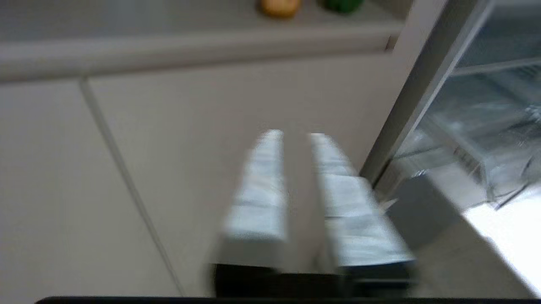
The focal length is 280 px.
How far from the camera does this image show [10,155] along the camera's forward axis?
36.3cm

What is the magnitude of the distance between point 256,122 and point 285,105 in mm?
58

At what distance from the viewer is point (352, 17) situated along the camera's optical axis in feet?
1.41

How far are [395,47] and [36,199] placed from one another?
63.7cm

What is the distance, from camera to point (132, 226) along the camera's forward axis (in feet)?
1.83

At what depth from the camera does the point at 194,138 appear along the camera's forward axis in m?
0.46

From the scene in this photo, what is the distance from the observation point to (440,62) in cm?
50.1

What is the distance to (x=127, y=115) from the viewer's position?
38.4cm

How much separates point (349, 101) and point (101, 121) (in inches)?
16.27

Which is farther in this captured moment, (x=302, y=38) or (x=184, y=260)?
(x=184, y=260)

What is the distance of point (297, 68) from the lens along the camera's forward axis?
16.85 inches

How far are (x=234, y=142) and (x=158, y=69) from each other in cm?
18.2

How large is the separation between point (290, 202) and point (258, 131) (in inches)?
10.68

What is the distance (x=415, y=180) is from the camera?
678mm

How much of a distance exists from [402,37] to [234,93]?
11.73 inches

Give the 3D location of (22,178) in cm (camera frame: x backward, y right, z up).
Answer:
(-39.3, -36.0, -3.3)

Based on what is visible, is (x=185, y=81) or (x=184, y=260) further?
(x=184, y=260)

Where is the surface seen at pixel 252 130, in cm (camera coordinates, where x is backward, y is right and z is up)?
(-48.7, -3.2, 4.4)

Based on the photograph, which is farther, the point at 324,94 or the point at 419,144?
the point at 419,144

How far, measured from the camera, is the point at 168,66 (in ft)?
1.17

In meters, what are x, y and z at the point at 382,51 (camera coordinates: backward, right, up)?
(-0.463, 0.188, 0.177)
